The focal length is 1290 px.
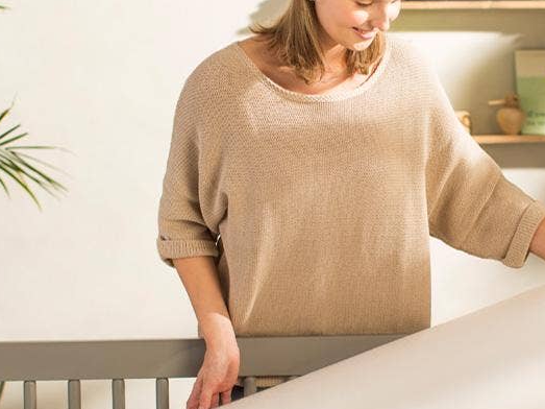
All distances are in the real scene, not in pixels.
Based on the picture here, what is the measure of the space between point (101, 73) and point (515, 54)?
1082 millimetres

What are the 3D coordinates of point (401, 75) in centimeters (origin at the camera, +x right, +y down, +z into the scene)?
(19, -18, 185)

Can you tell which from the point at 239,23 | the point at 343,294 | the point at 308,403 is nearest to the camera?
the point at 308,403

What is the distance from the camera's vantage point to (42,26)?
3353 mm

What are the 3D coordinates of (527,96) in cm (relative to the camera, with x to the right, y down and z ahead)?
(67, -28, 337)

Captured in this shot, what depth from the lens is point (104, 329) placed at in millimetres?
3536

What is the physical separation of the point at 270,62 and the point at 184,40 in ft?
5.06

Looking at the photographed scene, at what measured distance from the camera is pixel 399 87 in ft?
6.04

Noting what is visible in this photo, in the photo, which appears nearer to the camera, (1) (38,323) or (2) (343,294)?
(2) (343,294)

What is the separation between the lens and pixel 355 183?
182 cm

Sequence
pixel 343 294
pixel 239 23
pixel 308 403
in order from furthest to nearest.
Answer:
pixel 239 23, pixel 343 294, pixel 308 403

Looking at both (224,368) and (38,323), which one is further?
(38,323)

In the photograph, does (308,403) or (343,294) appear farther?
(343,294)

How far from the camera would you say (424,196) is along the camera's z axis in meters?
1.87

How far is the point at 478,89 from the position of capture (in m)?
3.43

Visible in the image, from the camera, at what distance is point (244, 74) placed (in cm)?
183

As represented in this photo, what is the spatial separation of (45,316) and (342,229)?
6.00 ft

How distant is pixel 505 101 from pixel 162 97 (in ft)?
2.96

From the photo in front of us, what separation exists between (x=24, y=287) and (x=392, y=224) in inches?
72.9

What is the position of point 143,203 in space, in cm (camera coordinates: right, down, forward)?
(-34, 0, 347)

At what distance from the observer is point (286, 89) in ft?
6.02

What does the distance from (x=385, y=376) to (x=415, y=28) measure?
1911 millimetres

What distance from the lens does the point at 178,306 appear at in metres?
3.54
